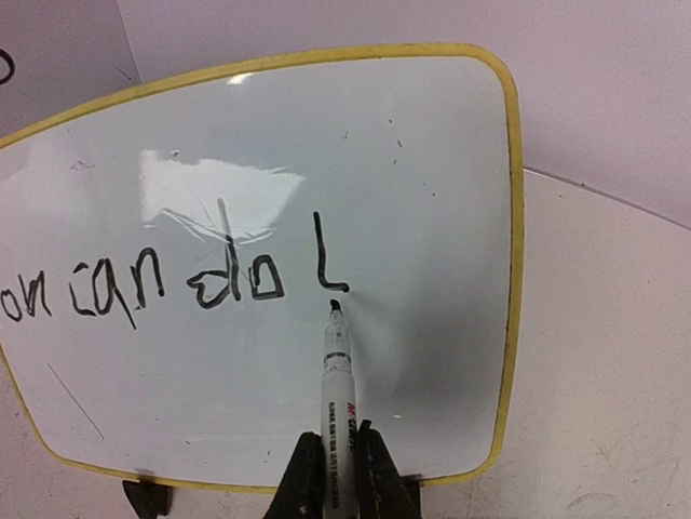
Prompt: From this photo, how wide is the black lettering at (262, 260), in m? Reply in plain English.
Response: 0.012 m wide.

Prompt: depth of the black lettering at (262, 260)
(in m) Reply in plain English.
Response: Roughly 0.140 m from the viewpoint.

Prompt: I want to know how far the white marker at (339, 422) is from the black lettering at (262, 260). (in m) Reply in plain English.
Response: Roughly 0.071 m.

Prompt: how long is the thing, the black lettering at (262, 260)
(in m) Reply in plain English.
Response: Probably 0.017 m.

